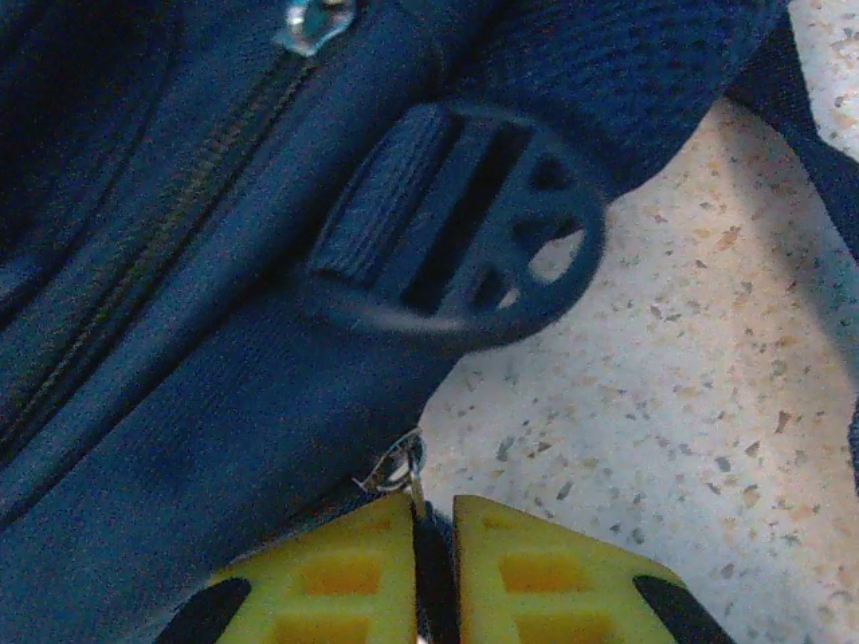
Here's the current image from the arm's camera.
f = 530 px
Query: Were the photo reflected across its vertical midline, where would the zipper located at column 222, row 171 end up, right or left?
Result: Right
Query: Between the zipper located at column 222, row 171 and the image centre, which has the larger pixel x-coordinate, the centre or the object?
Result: The centre
